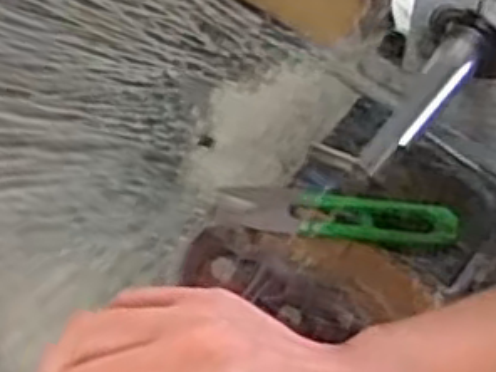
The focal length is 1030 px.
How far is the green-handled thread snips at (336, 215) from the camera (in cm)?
51.3
